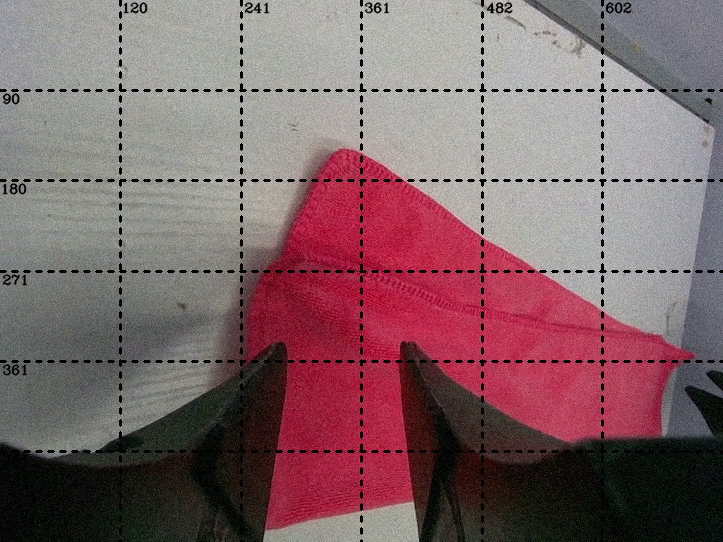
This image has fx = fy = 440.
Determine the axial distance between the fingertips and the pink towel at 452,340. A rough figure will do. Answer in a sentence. Along the tool axis, the pink towel at 452,340 sits beyond the tool tip by 6 centimetres.
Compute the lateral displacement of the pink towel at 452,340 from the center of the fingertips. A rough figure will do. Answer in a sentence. Centering the tool tip on the pink towel at 452,340 calls for a sideways translation of 6 centimetres to the right.
